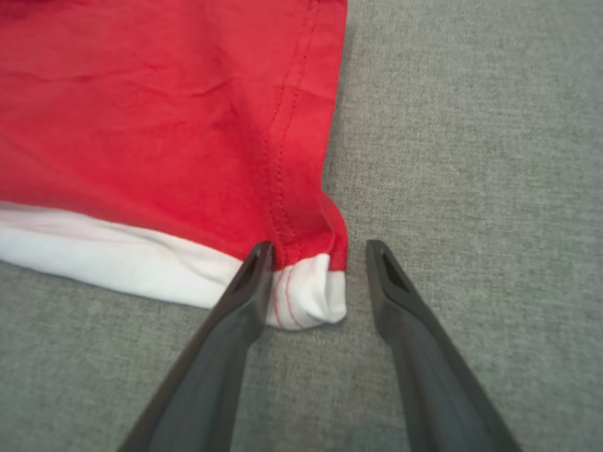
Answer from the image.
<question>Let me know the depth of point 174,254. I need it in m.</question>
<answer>Depth: 0.104 meters.</answer>
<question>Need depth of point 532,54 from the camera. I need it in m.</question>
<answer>Point 532,54 sits about 0.118 meters away.</answer>
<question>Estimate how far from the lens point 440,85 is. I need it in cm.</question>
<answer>11.5 centimeters or so.</answer>
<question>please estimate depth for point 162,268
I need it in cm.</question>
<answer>Point 162,268 sits about 10.1 centimeters away.</answer>
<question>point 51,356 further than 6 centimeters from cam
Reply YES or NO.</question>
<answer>YES</answer>
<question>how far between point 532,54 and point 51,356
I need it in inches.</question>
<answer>~8.1 inches</answer>
